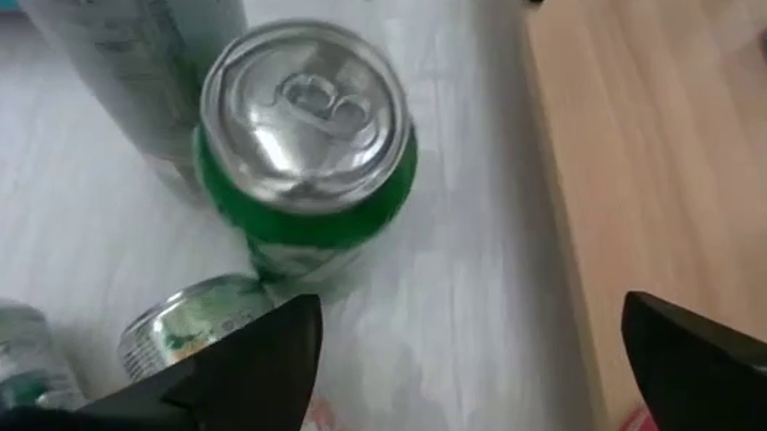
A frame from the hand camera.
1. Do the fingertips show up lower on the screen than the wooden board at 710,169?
yes
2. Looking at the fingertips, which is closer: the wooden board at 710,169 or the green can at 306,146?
the green can
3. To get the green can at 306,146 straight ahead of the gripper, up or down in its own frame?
up
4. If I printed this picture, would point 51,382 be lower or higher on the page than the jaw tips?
lower
